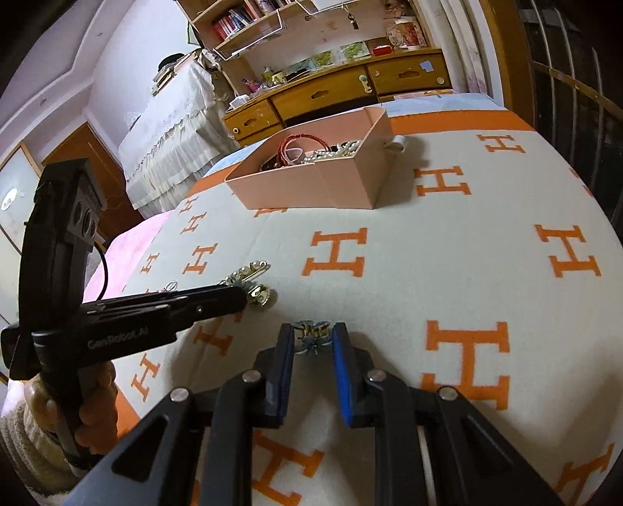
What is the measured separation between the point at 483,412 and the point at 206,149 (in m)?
1.544

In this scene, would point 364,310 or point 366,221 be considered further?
point 366,221

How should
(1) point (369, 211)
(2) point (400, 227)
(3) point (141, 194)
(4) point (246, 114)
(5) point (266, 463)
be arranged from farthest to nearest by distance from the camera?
(3) point (141, 194) → (4) point (246, 114) → (1) point (369, 211) → (2) point (400, 227) → (5) point (266, 463)

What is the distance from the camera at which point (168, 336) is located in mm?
95

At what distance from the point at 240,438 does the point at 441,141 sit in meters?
0.291

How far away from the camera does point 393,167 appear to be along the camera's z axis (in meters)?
0.210

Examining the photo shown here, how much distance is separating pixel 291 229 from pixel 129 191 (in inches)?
99.19

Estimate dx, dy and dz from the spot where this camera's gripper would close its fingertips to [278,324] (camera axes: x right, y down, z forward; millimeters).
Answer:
(-23, 1, 24)

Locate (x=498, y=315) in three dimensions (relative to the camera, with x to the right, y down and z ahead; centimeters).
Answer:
(9.7, 2.4, 9.5)

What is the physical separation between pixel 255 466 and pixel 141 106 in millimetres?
2439

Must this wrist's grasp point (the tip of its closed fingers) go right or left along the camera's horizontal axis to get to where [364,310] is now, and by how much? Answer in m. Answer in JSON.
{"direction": "right", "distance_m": 0.029}

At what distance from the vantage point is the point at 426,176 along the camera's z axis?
0.183 metres

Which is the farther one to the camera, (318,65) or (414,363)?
(318,65)

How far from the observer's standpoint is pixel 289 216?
0.229 m

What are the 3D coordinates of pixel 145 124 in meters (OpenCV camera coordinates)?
(-1.361, -1.176, 1.318)

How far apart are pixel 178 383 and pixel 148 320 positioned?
103 mm

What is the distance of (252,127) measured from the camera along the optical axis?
111.2cm

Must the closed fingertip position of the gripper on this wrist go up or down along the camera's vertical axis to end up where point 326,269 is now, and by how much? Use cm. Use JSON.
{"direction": "up", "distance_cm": 3.5}

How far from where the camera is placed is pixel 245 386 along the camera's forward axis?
0.072m

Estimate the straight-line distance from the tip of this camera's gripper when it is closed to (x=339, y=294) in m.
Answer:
0.032

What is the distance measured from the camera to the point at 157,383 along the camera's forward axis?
0.165m

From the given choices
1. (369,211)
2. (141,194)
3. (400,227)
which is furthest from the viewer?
(141,194)

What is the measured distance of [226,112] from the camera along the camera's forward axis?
111.6cm

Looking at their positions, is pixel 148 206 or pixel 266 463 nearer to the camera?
pixel 266 463

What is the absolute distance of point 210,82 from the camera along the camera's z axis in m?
1.022

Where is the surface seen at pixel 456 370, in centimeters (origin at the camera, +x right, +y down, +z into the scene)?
(6.8, 4.9, 9.1)

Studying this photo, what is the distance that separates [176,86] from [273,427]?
5.991ft
